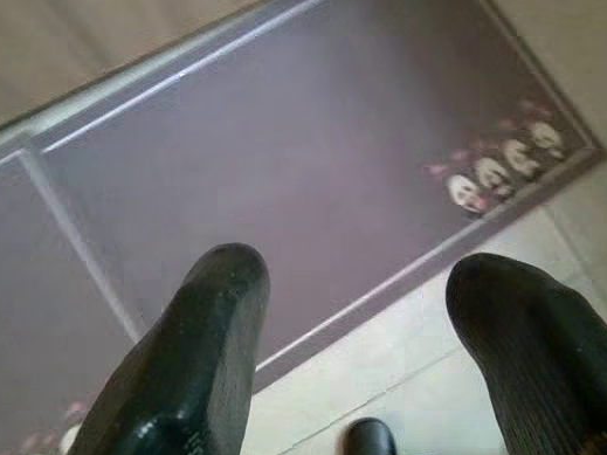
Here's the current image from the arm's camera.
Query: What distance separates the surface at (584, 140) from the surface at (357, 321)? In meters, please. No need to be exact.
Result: 0.43m
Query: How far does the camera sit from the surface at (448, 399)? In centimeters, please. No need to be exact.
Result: 61cm
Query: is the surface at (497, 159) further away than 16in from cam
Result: Yep
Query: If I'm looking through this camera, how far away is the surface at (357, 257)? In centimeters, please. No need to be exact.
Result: 65cm
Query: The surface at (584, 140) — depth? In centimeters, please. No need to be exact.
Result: 68cm
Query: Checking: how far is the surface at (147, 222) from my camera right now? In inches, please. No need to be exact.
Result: 26in
